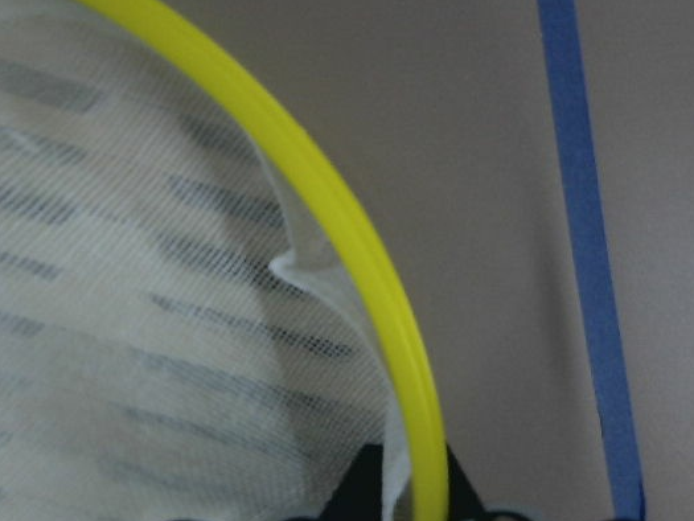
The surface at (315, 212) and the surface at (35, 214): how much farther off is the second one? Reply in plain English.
My estimate is 3.7 centimetres.
